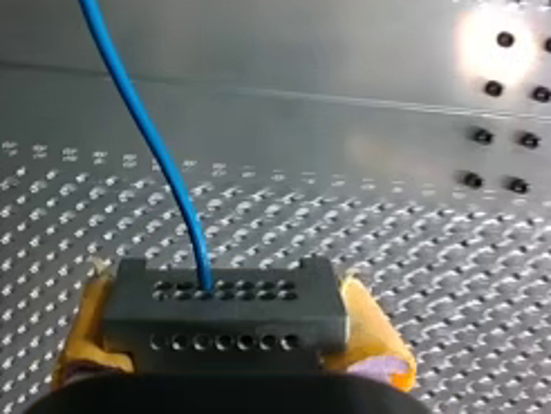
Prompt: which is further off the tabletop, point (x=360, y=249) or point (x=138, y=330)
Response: point (x=138, y=330)

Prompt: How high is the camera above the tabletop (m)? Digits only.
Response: 0.431

